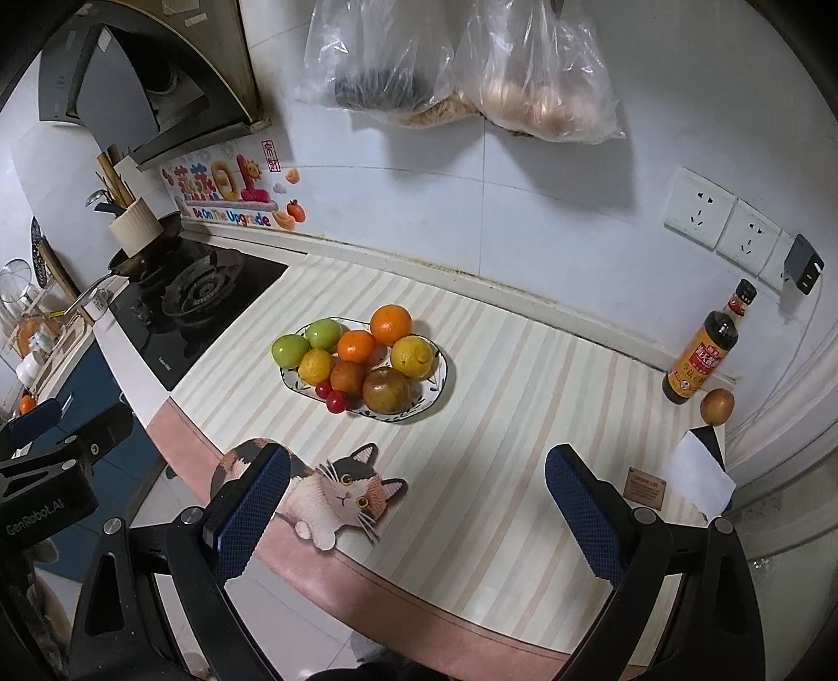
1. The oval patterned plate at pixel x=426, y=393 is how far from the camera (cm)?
47.1
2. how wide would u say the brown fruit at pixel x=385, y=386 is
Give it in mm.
63
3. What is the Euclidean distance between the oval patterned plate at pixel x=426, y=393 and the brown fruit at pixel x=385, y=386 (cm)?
7.4
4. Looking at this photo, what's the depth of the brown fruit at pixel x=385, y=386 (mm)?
421
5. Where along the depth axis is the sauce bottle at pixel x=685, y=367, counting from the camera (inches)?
15.1
